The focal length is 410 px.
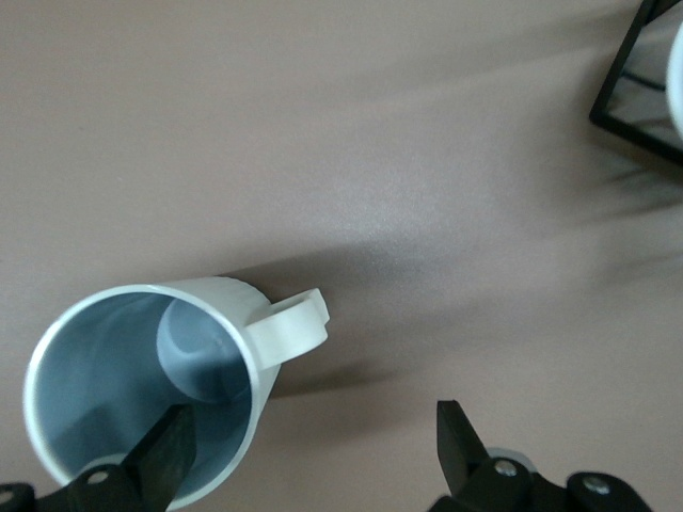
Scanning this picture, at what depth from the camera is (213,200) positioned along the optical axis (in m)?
0.236

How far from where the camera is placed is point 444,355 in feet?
0.783

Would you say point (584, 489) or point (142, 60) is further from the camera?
point (142, 60)

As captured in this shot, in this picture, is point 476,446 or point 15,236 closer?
point 476,446

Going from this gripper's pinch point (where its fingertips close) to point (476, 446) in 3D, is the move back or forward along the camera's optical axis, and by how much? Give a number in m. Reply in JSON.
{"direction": "back", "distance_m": 0.048}

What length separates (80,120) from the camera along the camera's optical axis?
0.773 feet

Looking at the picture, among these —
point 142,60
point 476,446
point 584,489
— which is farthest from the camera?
point 142,60

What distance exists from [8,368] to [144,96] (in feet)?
0.578

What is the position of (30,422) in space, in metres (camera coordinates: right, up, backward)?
(-0.112, -0.059, -0.147)

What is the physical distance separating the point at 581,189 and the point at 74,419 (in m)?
0.276

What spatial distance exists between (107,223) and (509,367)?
0.811ft

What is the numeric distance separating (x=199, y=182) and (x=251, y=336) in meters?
0.120

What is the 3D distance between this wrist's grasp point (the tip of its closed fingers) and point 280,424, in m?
0.088

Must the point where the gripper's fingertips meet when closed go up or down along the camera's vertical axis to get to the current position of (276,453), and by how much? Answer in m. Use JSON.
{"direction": "down", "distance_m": 0.055}

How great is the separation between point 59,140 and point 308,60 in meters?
0.151

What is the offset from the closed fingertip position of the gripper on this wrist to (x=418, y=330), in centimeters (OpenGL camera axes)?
(5.4, 1.8, -7.5)

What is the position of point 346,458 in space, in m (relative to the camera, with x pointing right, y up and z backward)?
(0.001, -0.117, -0.239)

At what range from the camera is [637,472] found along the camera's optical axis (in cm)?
24.1

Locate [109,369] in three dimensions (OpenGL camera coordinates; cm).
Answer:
(-10.9, -5.2, -18.9)

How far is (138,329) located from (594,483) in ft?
0.675

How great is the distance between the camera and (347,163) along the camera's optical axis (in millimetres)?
237

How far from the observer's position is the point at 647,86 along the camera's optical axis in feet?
0.774

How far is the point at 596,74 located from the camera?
0.237 m

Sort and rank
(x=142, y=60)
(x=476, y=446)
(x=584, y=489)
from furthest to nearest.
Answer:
(x=142, y=60) → (x=476, y=446) → (x=584, y=489)

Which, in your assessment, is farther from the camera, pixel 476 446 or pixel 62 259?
pixel 62 259

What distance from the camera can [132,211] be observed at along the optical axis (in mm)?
236

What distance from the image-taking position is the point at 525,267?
0.238 m
